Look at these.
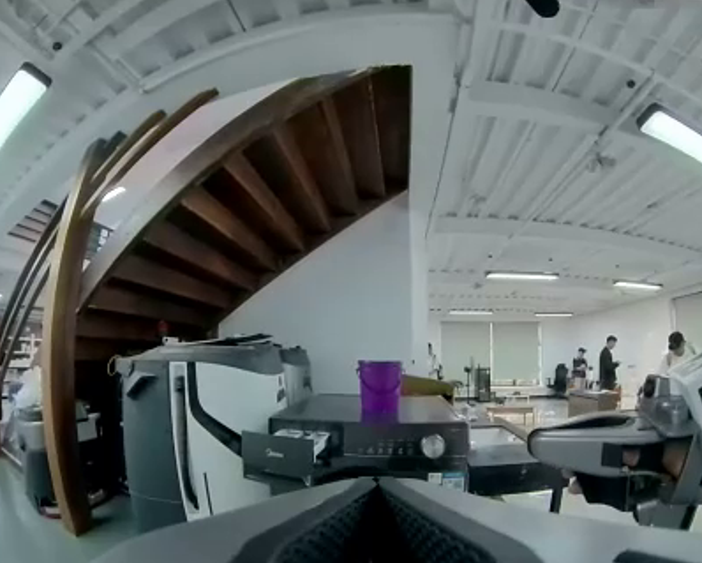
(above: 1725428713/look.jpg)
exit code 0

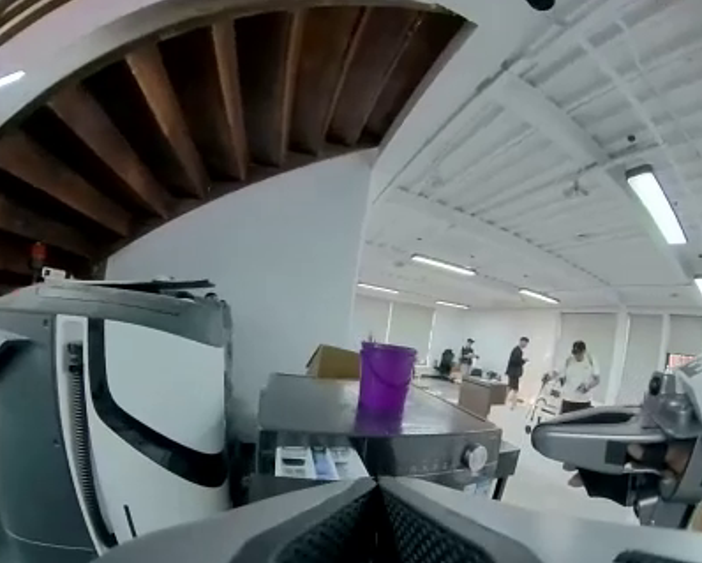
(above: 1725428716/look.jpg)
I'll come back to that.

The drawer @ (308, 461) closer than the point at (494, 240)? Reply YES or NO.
YES
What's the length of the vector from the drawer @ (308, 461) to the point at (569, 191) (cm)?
~225 centimeters
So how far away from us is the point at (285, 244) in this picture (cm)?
~188 centimeters
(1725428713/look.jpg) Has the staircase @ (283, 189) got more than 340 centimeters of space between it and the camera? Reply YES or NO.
NO
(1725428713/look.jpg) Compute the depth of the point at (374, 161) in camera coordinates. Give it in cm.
~192 centimeters
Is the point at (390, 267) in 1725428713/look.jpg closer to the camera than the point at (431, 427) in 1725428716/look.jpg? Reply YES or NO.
NO
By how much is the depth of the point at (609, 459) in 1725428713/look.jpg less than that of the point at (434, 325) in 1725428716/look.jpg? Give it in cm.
564 centimeters
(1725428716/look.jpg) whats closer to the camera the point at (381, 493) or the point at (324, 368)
the point at (381, 493)
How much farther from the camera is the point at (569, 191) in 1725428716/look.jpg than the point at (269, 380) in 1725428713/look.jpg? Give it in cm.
56 centimeters
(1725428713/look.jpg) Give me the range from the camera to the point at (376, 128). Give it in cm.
~162 centimeters
